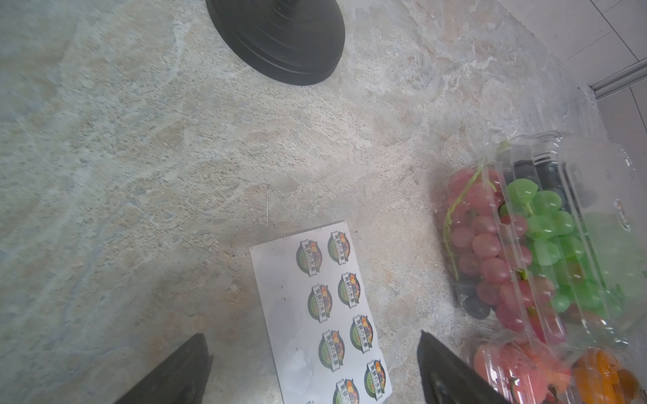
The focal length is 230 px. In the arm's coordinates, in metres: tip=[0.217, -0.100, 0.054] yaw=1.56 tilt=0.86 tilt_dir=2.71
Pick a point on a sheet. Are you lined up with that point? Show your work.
Sheet: at (315, 307)
Going straight down, the gripper lands at: (281, 323)
Offset right in the image: about 0.023 m
Offset up in the image: about 0.007 m
Image right, in the arm's axes = (cos(yaw), sin(yaw)) = (cos(1.56), sin(1.56)) = (0.011, 1.000)
Image up, in the arm's axes = (-sin(yaw), cos(yaw)) = (-1.000, 0.011)
Move = offset right * image right + offset up * image up = 0.023 * (0.011, 1.000) + 0.007 * (-1.000, 0.011) = (-0.007, 0.023) m
Target = tip + move = (0.217, -0.100) + (-0.007, 0.023) = (0.210, -0.077) m
Distance to move = sqrt((-0.007)^2 + 0.023^2) = 0.024 m
Lined up (within 0.02 m)? 0.024 >= 0.02, so no
